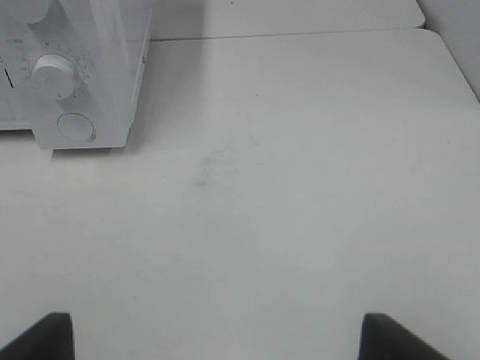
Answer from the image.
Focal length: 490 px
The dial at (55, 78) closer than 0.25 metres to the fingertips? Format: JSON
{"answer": false}
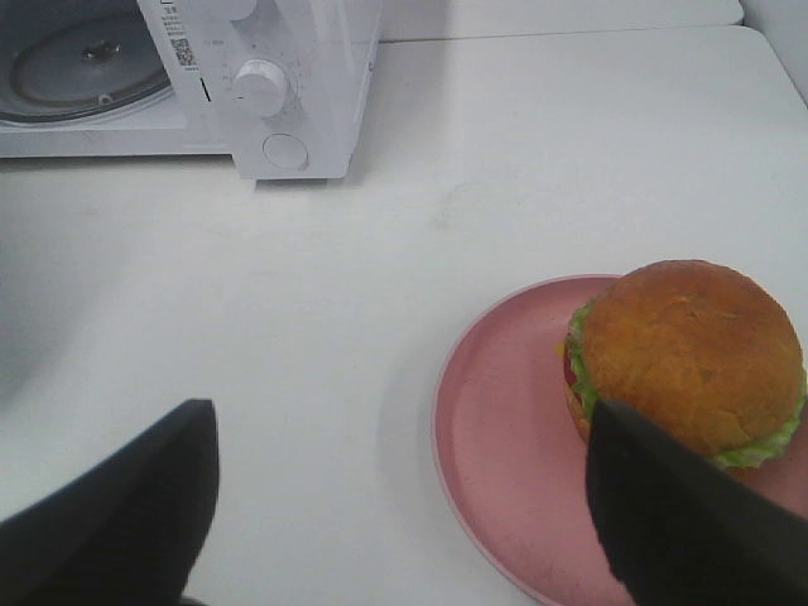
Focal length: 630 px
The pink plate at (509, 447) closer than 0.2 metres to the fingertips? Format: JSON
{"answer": false}
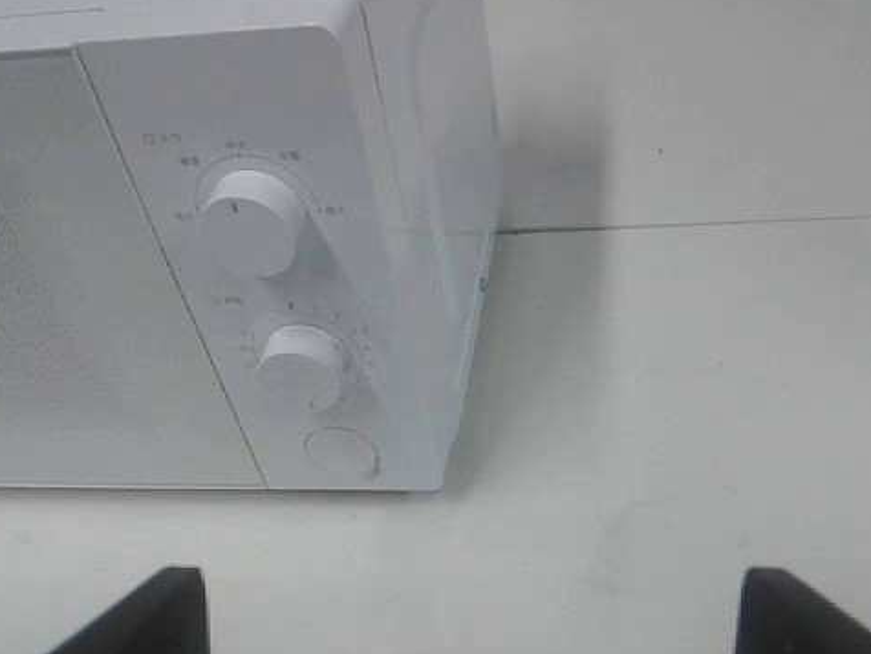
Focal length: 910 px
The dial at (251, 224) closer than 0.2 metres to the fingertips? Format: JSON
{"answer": false}
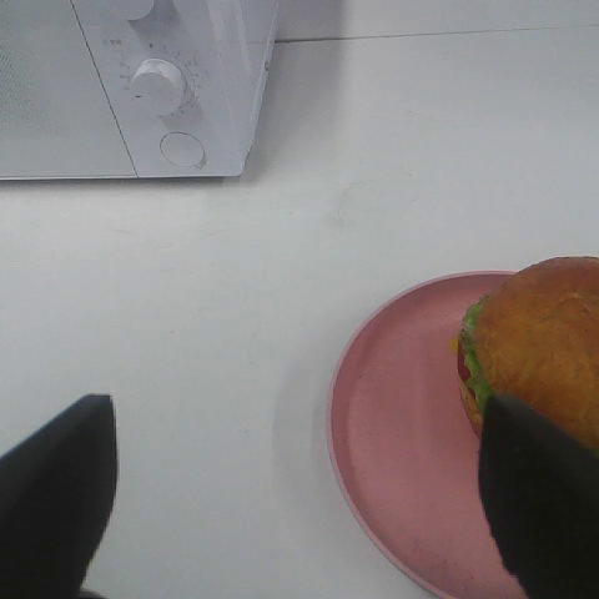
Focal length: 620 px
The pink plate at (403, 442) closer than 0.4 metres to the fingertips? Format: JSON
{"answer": true}
